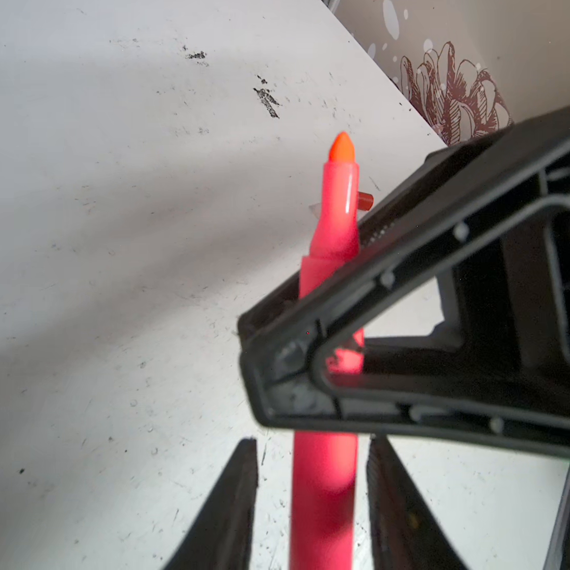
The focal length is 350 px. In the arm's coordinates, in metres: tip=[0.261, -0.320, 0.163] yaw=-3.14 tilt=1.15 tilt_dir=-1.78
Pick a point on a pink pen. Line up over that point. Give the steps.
Pink pen: pixel (331, 237)
Where the gripper would land: (308, 453)
Gap right in the picture ~ -0.012 m (measured in the arm's xy plane; from this camera angle, the point appears right of the landing spot)
Gap up in the picture ~ 0.037 m
Picture right, in the arm's axes = (cos(yaw), sin(yaw)) = (cos(-3.14), sin(-3.14)) = (-1.000, -0.002)
Picture up, in the arm's axes = (-sin(yaw), cos(yaw)) = (0.002, -1.000)
Move = gap right * picture right + gap up * picture up = -0.012 * (-1.000, -0.002) + 0.037 * (0.002, -1.000) = (0.012, -0.037) m
New position = tip + move = (0.261, -0.320) + (0.012, -0.037) = (0.273, -0.357) m
Length of the move = sqrt(0.012**2 + (-0.037)**2) = 0.039 m
Lined up before the move (within 0.02 m)? 0.039 >= 0.02, so no
